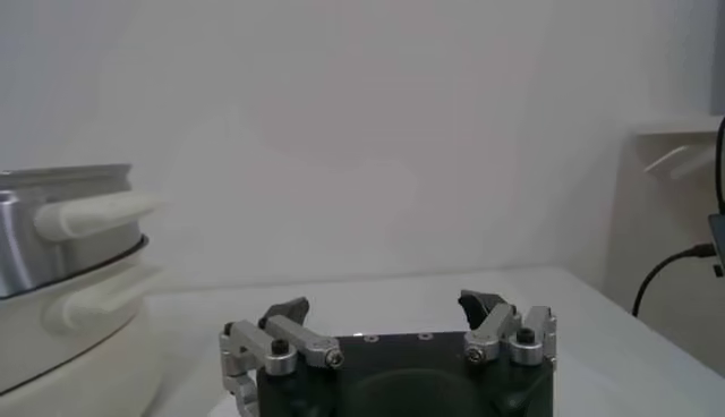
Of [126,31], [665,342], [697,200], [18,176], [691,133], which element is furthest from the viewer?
[126,31]

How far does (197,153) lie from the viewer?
607 millimetres

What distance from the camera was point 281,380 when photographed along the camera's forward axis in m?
0.14

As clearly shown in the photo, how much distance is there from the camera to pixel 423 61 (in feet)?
1.83

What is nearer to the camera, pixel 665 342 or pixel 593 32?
pixel 665 342

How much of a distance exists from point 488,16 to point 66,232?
56.5 centimetres

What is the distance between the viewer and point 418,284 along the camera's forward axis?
1.948 feet

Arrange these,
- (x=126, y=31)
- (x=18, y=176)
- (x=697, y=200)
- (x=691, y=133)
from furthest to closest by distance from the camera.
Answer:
(x=126, y=31)
(x=697, y=200)
(x=691, y=133)
(x=18, y=176)

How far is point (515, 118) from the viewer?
56.8 centimetres

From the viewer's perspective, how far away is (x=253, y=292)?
62.5cm

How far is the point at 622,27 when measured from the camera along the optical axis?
0.53 meters

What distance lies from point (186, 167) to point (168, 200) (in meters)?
0.07

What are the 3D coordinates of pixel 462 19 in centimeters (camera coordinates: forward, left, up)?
(54.1, -14.2, 28.5)

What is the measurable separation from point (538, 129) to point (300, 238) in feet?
1.37

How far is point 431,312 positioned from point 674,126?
39.1cm

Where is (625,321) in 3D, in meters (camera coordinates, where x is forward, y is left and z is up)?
(0.422, -0.297, -0.121)

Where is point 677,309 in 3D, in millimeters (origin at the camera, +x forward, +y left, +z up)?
(561, -475, -143)

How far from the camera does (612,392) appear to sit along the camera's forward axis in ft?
1.01

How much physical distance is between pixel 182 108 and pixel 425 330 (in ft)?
1.63

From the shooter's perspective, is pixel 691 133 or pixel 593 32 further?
pixel 593 32

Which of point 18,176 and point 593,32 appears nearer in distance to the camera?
point 18,176

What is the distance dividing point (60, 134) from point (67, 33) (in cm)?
15.8

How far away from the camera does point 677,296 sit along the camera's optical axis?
55.7 cm
